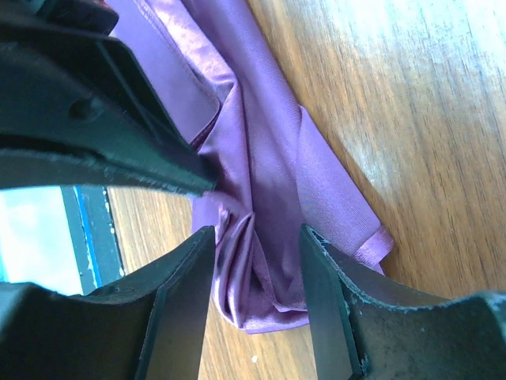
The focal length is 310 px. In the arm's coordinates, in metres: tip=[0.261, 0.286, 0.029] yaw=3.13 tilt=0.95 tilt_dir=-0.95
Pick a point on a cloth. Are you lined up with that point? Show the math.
Cloth: pixel (201, 51)
Where the gripper would land, going straight down: (271, 227)
Offset right in the image ≈ -0.040 m
Offset up in the image ≈ 0.091 m
Image right, in the arm's axes = (cos(yaw), sin(yaw)) = (cos(3.13), sin(3.13)) = (-1.000, 0.012)
Image up, in the arm's axes = (-sin(yaw), cos(yaw)) = (-0.012, -1.000)
Move = offset right × image right + offset up × image up = -0.040 × (-1.000, 0.012) + 0.091 × (-0.012, -1.000) = (0.039, -0.091) m
Target = tip + move = (0.261, 0.286) + (0.039, -0.091) = (0.300, 0.195) m
Distance to move = √(0.039² + (-0.091)²) = 0.099 m
Lined up (within 0.02 m)? 0.099 ≥ 0.02, so no
